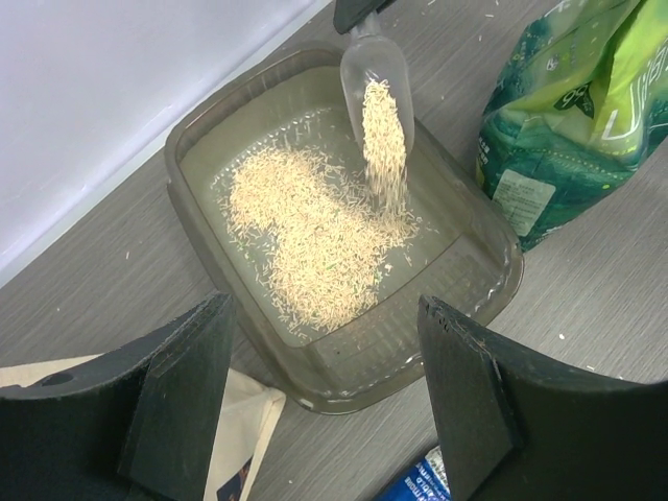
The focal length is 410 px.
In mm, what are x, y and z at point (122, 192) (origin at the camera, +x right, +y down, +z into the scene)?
(-279, -79, 535)

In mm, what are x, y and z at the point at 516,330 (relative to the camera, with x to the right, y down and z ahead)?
(186, 80, 418)

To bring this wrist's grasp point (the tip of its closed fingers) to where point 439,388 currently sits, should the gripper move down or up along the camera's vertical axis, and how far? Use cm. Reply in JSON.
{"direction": "down", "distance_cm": 2.1}

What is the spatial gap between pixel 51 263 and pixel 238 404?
1.140 ft

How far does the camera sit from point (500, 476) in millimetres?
79

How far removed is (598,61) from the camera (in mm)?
242

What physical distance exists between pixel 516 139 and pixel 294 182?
0.841 ft

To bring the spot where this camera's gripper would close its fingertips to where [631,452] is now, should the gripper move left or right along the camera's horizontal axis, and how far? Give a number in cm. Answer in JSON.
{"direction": "right", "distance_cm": 3.9}

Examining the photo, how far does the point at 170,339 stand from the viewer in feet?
0.315

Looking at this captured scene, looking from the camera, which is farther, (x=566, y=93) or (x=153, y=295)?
(x=153, y=295)

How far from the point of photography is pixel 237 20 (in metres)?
0.551

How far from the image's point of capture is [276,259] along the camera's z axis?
0.471 m

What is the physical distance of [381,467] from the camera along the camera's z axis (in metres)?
0.394

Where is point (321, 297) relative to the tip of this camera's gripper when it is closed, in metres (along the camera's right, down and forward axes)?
(-0.011, 0.031, 0.299)

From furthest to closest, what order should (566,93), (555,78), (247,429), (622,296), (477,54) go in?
1. (477,54)
2. (622,296)
3. (247,429)
4. (555,78)
5. (566,93)

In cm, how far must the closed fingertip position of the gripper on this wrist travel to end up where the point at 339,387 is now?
22.0

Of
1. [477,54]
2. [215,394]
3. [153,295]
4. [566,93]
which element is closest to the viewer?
[215,394]

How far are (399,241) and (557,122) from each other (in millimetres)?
200

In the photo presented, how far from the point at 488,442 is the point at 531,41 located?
40.7cm

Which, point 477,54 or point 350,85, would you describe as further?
point 477,54

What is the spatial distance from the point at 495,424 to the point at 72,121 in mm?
558

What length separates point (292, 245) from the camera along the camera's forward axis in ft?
1.550

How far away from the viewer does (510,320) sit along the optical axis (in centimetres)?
42.1

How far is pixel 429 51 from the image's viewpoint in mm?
542

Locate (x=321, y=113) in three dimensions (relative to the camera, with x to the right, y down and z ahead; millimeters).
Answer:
(-17, -178, 522)

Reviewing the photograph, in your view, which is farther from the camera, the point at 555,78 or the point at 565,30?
the point at 565,30

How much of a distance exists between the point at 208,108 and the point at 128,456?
41.4 cm
